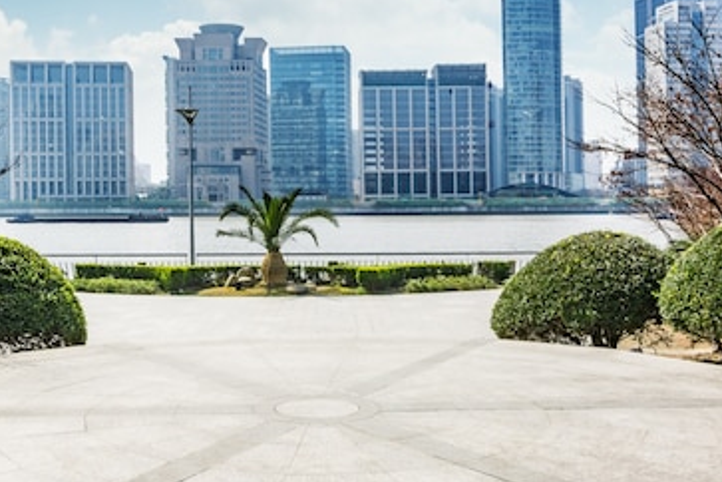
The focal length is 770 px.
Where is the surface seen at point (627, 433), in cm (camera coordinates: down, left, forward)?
(156, -216, 666)

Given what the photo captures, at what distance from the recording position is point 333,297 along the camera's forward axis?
67.0 ft

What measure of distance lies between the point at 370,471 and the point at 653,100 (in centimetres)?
1364

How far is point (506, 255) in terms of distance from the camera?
32.1m

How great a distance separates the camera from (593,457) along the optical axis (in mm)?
5989

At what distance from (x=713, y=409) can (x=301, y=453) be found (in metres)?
4.01

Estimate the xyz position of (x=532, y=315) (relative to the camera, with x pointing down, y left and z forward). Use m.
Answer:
(1.03, -2.35, 11.11)

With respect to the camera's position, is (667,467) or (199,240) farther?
(199,240)

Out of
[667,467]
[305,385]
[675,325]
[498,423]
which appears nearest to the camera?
[667,467]

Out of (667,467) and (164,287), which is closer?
(667,467)

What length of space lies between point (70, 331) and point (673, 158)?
12521 millimetres

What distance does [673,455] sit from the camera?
20.0 ft

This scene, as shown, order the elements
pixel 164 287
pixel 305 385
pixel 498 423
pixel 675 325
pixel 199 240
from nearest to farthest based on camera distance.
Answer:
1. pixel 498 423
2. pixel 305 385
3. pixel 675 325
4. pixel 164 287
5. pixel 199 240

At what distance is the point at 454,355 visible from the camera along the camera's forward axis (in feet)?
33.5

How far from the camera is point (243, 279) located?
78.0 ft

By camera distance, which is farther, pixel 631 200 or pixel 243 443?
pixel 631 200

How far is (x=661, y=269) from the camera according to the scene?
11.0 metres

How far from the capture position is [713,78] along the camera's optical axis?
657 inches

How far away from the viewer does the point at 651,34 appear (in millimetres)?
20401

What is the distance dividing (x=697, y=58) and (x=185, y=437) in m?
15.2

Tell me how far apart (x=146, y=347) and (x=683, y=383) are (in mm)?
6696

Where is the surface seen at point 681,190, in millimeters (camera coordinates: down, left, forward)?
(-1212, -7400, 18791)

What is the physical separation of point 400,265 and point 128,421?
18.7 metres
